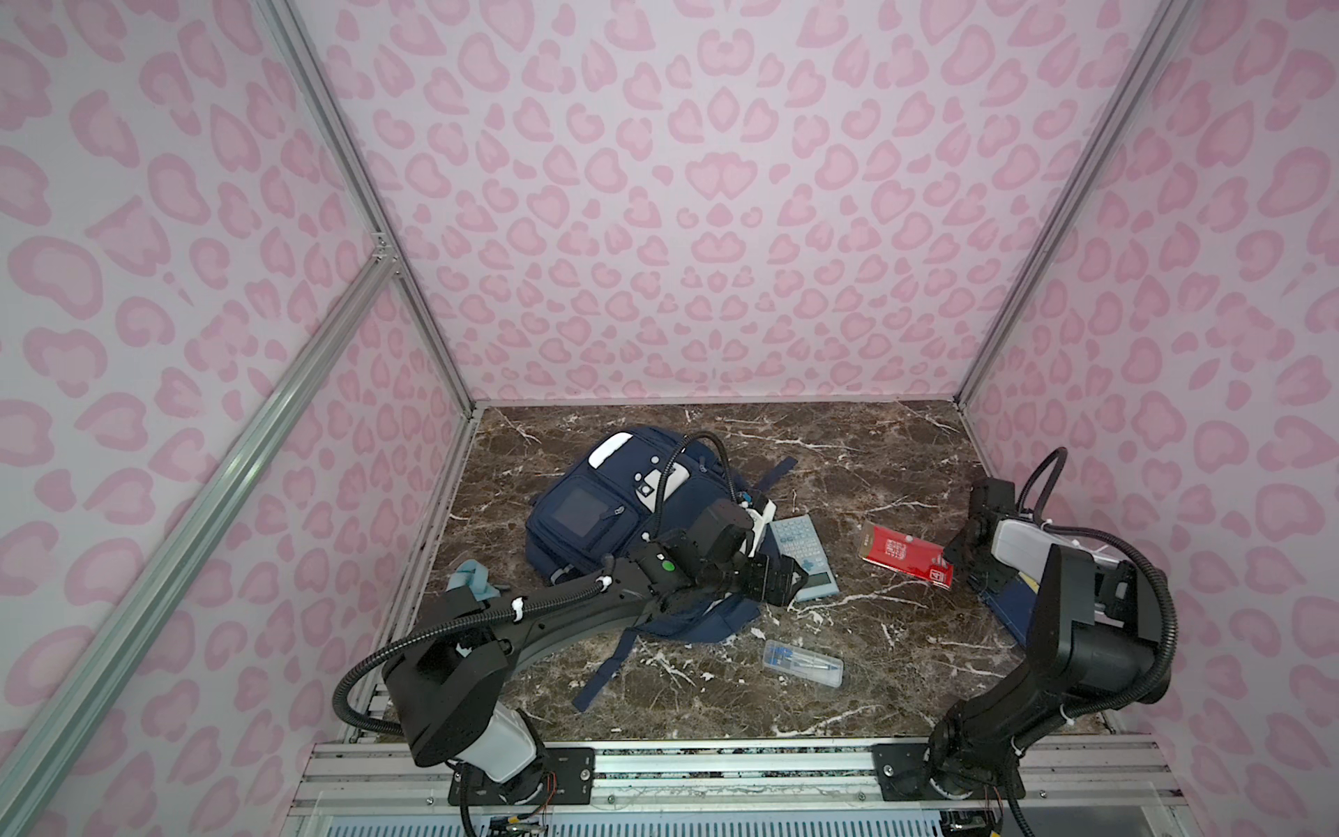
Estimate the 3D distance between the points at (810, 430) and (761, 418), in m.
0.113
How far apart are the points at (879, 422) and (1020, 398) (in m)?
0.281
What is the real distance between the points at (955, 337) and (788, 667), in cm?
78.8
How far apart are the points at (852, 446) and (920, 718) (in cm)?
54.1
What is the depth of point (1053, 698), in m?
0.514
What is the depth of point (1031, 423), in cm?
104.5
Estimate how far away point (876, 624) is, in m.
0.895
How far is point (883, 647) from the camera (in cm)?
86.9
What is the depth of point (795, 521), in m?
1.005
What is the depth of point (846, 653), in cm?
86.3
